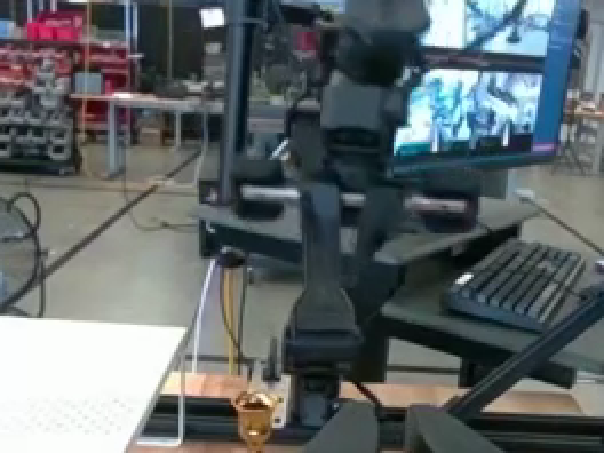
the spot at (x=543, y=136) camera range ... 1.083 metres
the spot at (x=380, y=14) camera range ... 0.521 metres
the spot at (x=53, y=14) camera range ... 4.316 metres
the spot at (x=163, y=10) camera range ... 4.273 metres
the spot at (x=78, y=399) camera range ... 0.546 metres
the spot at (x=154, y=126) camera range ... 4.661 metres
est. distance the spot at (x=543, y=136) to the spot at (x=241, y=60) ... 0.472 metres
